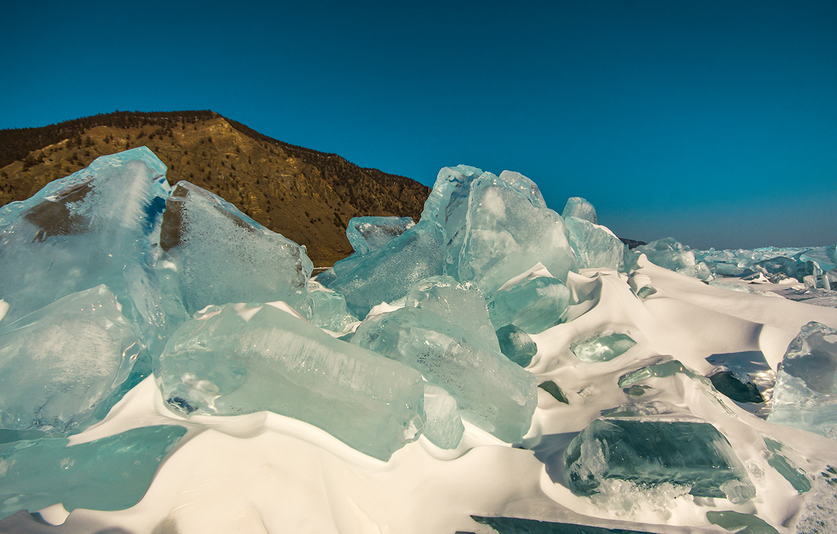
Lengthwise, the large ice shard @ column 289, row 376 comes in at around 90 centimetres.
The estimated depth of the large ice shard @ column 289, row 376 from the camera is 156 centimetres.
